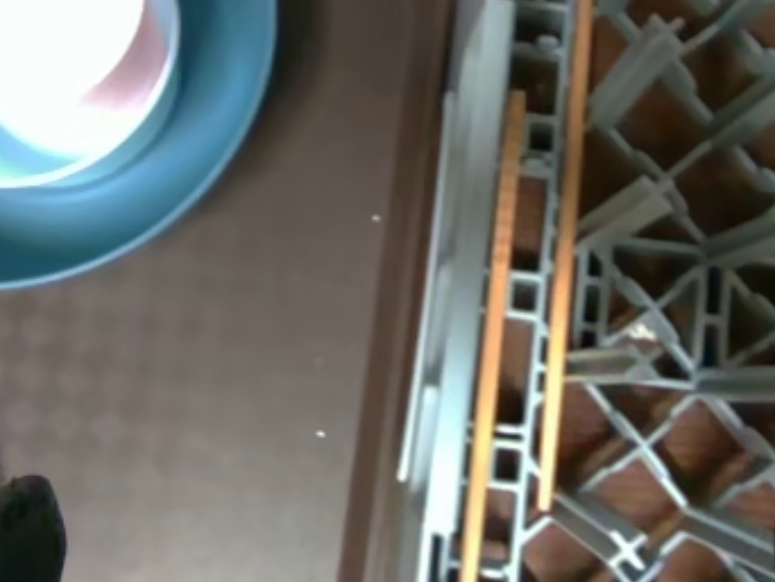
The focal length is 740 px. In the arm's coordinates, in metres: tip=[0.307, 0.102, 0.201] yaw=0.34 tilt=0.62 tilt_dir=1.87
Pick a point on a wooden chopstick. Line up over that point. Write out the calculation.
Wooden chopstick: pixel (560, 300)
Where the gripper would land: (398, 459)
Error right in the picture ≈ 0.062 m
Error up in the picture ≈ 0.060 m
Picture right, in the arm's axes = (cos(yaw), sin(yaw)) = (cos(0.34), sin(0.34)) = (0.943, 0.333)
Picture up, in the arm's axes = (-sin(yaw), cos(yaw)) = (-0.333, 0.943)
Move = error right * picture right + error up * picture up = 0.062 * (0.943, 0.333) + 0.060 * (-0.333, 0.943) = (0.038, 0.077) m
New position = tip + move = (0.307, 0.102) + (0.038, 0.077) = (0.345, 0.179) m
Length of the move = sqrt(0.038^2 + 0.077^2) = 0.086 m
Lined up before the move (within 0.02 m)? 0.086 >= 0.02, so no
